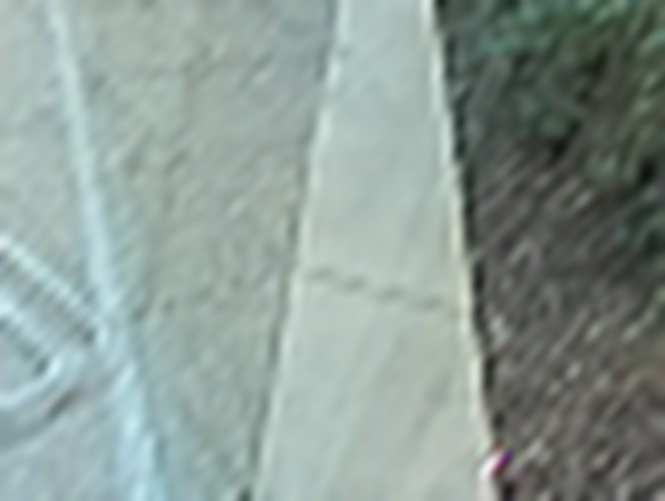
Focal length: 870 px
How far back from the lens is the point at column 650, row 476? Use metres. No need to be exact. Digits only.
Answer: 1.8
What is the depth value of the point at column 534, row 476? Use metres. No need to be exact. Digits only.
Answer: 1.8
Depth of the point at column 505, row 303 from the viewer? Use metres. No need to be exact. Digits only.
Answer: 1.9
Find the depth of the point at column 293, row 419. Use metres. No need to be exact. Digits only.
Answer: 1.7
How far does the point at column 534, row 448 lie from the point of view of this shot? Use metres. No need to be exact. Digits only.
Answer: 1.8
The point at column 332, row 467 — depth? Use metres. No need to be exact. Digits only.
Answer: 1.7
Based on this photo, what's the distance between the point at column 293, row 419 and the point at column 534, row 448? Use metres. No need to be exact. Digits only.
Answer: 0.5
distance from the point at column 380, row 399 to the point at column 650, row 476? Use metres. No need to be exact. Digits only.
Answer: 0.6
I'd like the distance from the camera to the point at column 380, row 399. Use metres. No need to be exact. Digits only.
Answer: 1.8
